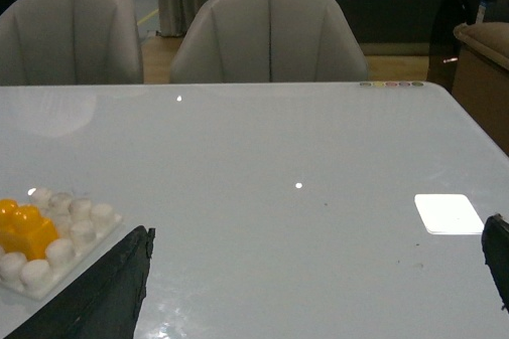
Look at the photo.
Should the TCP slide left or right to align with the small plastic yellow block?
left
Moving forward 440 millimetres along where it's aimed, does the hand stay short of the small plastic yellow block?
no
